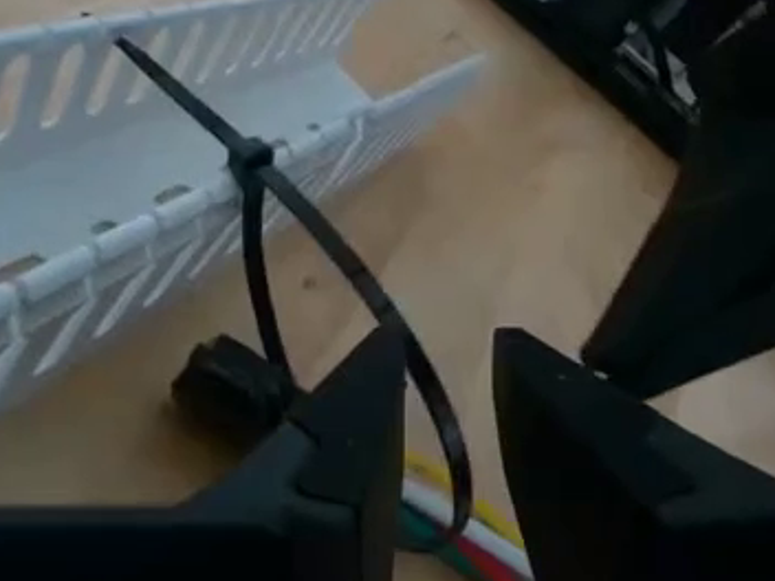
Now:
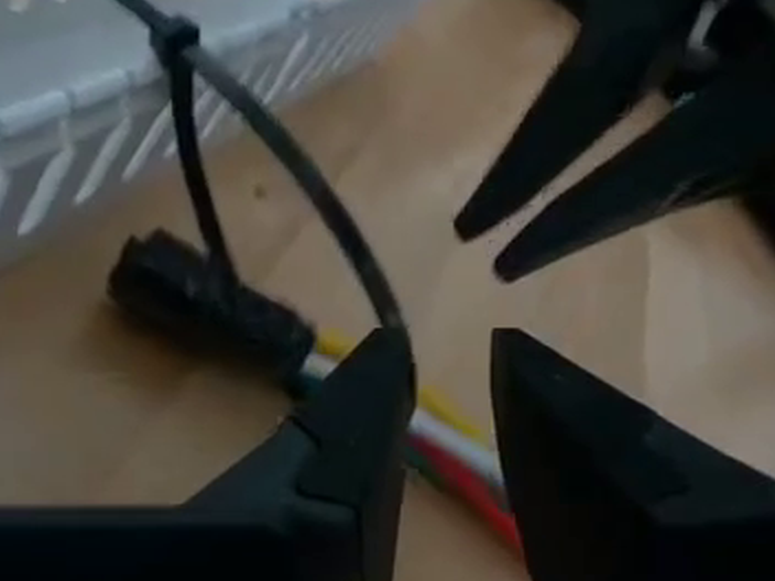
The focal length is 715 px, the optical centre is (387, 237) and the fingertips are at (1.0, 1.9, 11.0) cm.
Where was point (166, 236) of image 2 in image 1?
[228, 341]
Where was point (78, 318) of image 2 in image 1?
[140, 416]
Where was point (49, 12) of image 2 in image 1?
[121, 112]
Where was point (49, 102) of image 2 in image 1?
[140, 226]
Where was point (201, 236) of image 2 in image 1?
[261, 343]
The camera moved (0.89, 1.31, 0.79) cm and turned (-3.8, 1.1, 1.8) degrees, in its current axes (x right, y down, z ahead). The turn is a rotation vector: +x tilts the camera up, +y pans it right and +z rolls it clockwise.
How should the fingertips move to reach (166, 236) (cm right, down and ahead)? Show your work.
Same point in image 1: (228, 341)
Lens distortion: small
Corrected for the turn = (228, 341) rotated by (3.8, -1.1, -1.8) degrees = (217, 298)
Disparity in y = 298 - 236 = 62 px
Pixels from centre = 298 - 237 = 61 px
Depth = (focal length * move down - pixels from centre * move ahead) / disparity = (715 * 1.31 - 61 * 0.79) / 62 = (936.65 - 48.19) / 62 = 888.46 / 62 = 14.3 cm
Right of the camera = (x - centre x) * depth / focal length = (166 - 387) * 14.3 / 715 = -4.4 cm
Down from the camera = (y - centre y) * depth / focal length = (236 - 237) * 14.3 / 715 = 0.0 cm
Offset = (right, down, depth) - fingertips = (-4.4, 0.0, 14.3) - (1.0, 1.9, 11.0) = (-5.4, -1.9, 3.3) cm
Between the fingers? no
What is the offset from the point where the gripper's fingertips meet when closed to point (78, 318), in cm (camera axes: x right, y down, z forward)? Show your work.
Same point in image 1: (140, 416)
Lens distortion: small
Corrected for the turn = (140, 416) rotated by (3.8, -1.1, -1.8) degrees = (133, 375)
Disparity in y = 375 - 318 = 57 px
Pixels from centre = 375 - 237 = 138 px
Depth = (focal length * move down - pixels from centre * move ahead) / disparity = (715 * 1.31 - 138 * 0.79) / 57 = (936.65 - 109.02) / 57 = 827.63 / 57 = 14.5 cm
Right of the camera = (x - centre x) * depth / focal length = (78 - 387) * 14.5 / 715 = -6.3 cm
Down from the camera = (y - centre y) * depth / focal length = (318 - 237) * 14.5 / 715 = 1.6 cm
Offset = (right, down, depth) - fingertips = (-6.3, 1.6, 14.5) - (1.0, 1.9, 11.0) = (-7.3, -0.3, 3.5) cm
Between the fingers? no
